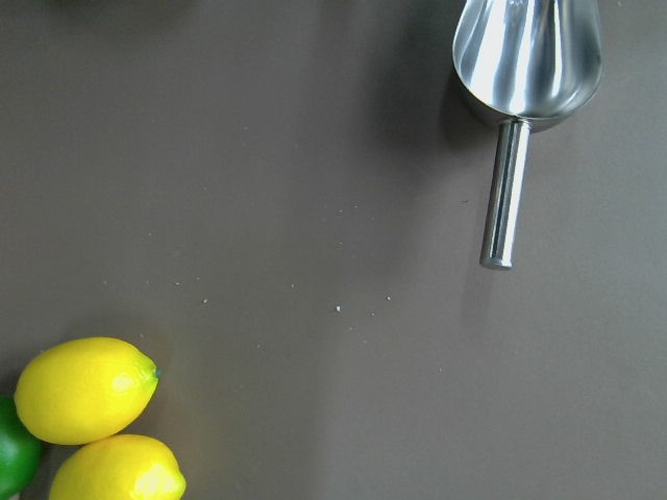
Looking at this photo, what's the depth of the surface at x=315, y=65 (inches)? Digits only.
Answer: 14
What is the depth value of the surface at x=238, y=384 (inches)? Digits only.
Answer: 14
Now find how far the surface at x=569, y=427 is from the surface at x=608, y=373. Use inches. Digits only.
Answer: 2
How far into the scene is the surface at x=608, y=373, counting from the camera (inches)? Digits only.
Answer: 13
